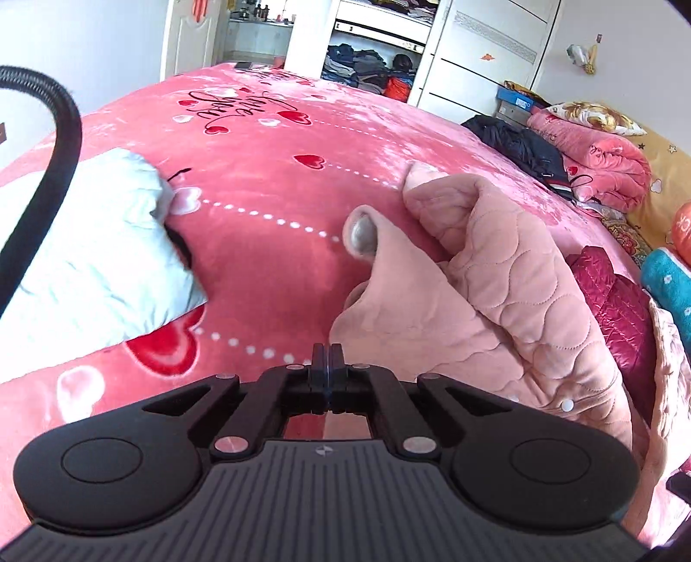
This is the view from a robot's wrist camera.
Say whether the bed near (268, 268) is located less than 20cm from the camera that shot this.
no

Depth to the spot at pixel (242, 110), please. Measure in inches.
roughly 24.3in

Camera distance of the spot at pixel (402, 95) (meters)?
roughly 2.098m

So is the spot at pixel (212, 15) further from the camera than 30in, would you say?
yes

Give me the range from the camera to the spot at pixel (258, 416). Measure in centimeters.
roughly 6.9cm

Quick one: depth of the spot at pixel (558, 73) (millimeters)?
roughly 1516mm

